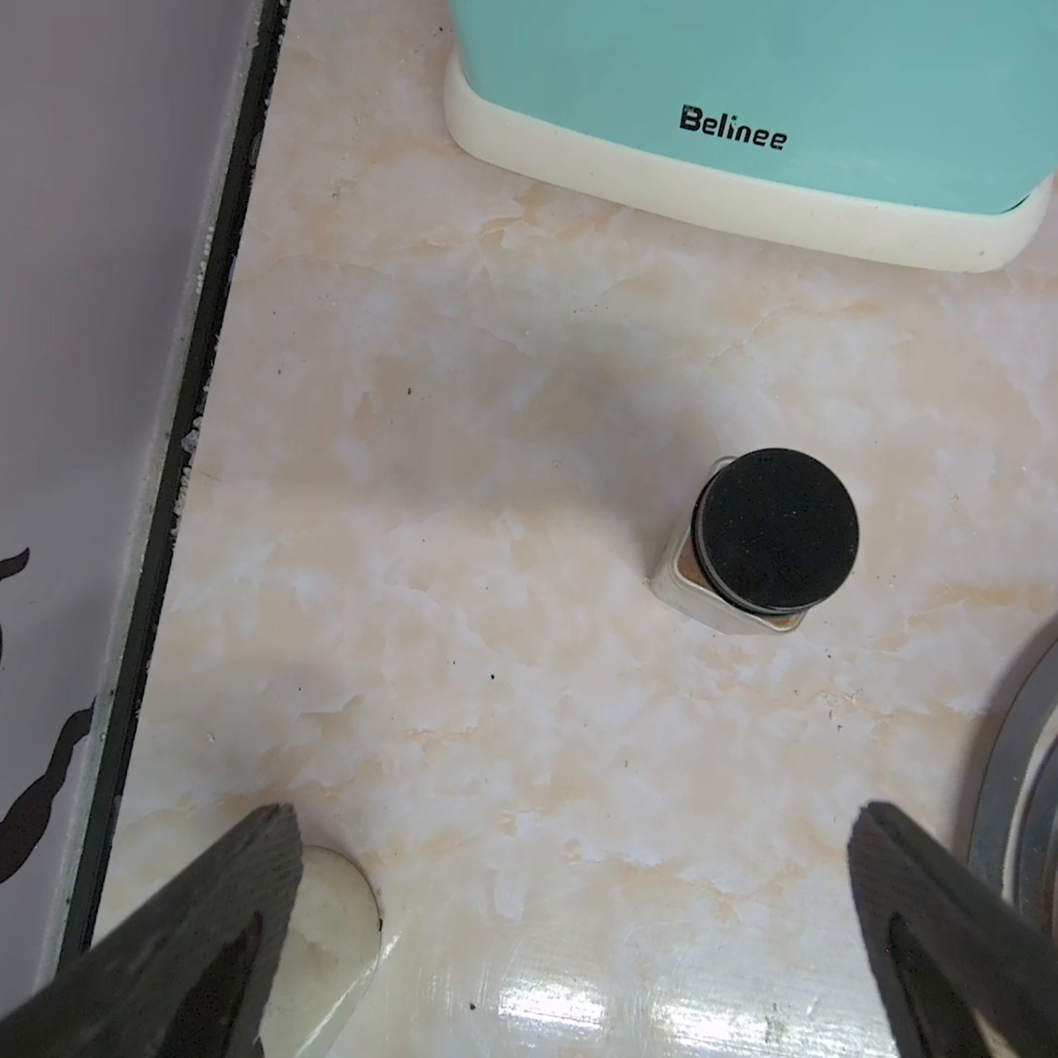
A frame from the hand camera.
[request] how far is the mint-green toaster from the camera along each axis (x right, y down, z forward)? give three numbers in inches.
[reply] [4.5, -5.1, 8.6]
